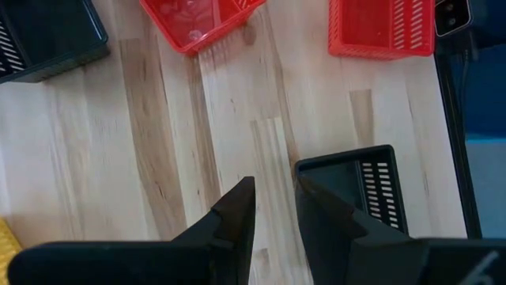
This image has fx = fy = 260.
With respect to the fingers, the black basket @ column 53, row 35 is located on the left.
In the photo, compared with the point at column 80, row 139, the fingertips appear lower.
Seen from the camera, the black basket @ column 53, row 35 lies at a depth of 28.2 cm.
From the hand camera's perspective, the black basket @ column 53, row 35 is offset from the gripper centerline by 7.4 cm up.
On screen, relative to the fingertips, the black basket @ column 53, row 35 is higher.
